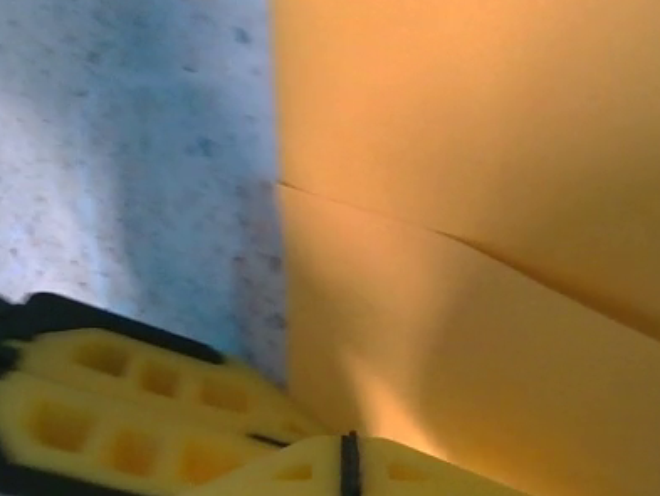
nearer the camera, point (633, 56) or point (126, 64)	Point (633, 56).
point (162, 209) depth estimate	16 cm.
nearer of point (51, 224) and point (177, 491)	Point (177, 491).
